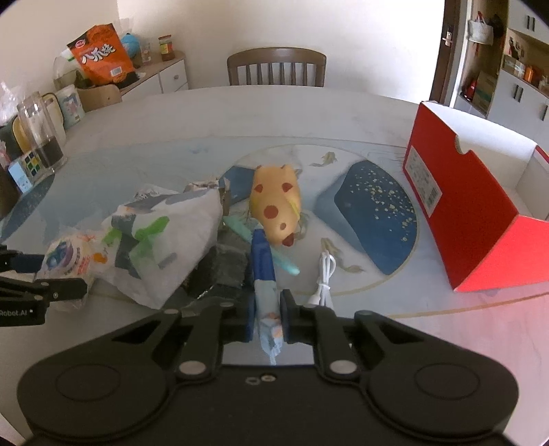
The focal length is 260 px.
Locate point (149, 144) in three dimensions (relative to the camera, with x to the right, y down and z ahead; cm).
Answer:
(-21.4, -16.2, 40.4)

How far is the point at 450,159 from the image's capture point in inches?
8.14

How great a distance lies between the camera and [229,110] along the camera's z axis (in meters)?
0.48

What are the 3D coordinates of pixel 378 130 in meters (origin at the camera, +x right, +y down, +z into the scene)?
(0.204, -0.194, 0.415)

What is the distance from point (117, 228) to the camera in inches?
6.79

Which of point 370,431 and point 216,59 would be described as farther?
point 216,59

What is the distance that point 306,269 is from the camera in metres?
0.23

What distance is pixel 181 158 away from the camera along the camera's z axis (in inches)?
14.24

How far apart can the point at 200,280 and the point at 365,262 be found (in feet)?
0.49

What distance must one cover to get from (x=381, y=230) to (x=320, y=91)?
0.46 meters

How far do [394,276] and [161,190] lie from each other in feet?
0.95

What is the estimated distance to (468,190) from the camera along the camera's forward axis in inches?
7.13

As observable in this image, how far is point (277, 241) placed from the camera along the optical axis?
0.724 feet

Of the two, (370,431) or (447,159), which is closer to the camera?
(370,431)

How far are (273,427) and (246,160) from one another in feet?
1.12

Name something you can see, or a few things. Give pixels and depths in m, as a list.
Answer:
- red box (470, 219): 0.179 m
- blue packet (265, 274): 0.145 m

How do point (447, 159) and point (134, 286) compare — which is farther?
point (447, 159)

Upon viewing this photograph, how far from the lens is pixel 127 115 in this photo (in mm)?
531
